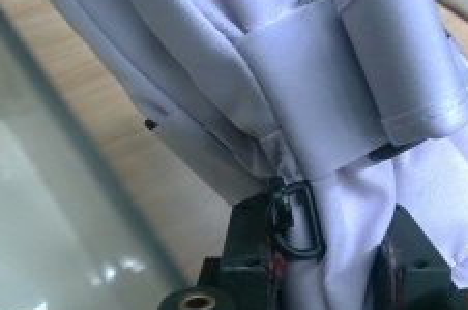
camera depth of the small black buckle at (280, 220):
3.4 inches
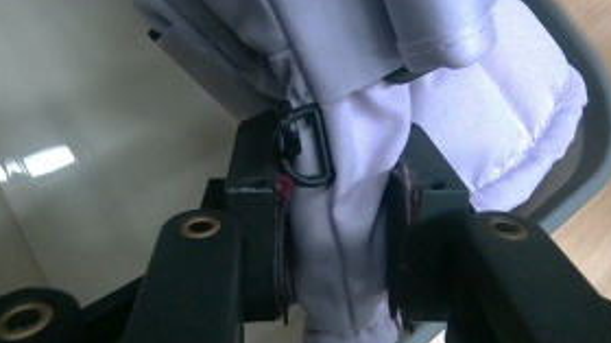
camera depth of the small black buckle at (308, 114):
3.4 inches
